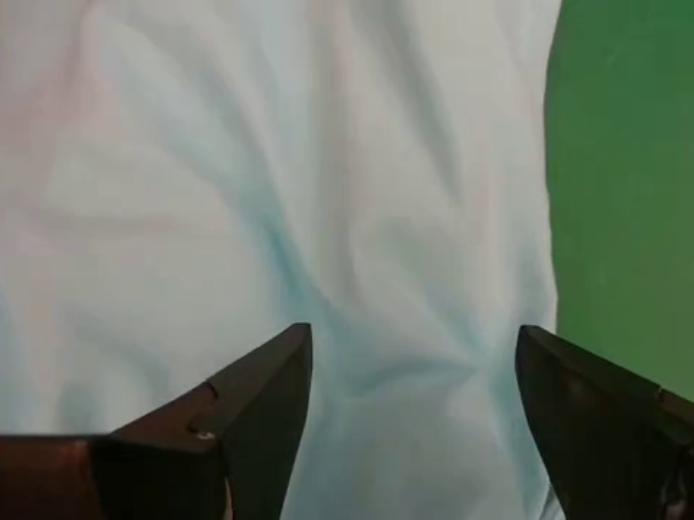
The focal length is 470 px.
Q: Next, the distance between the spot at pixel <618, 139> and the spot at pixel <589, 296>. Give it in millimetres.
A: 64 mm
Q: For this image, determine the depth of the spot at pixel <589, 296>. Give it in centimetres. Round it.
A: 17 cm
